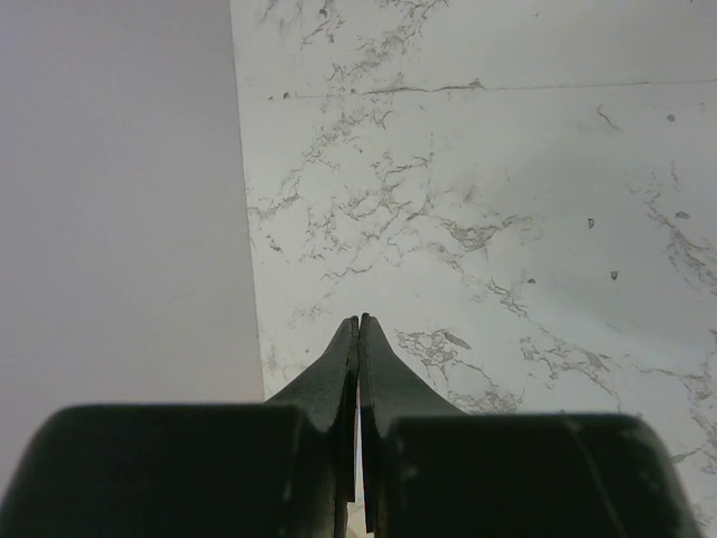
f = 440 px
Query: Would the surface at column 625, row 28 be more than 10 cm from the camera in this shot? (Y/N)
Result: Y
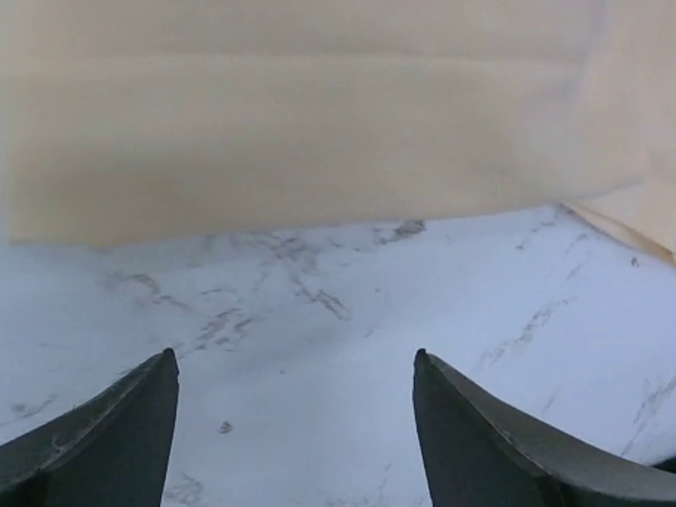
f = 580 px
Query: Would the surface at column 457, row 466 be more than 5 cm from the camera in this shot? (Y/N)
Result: Y
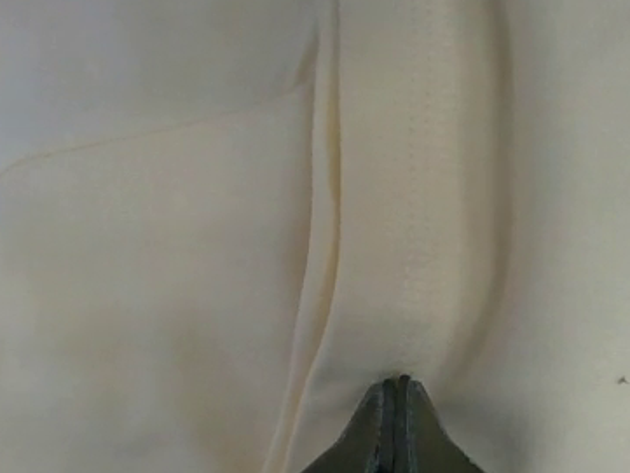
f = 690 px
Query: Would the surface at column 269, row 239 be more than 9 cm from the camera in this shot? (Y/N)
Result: Y
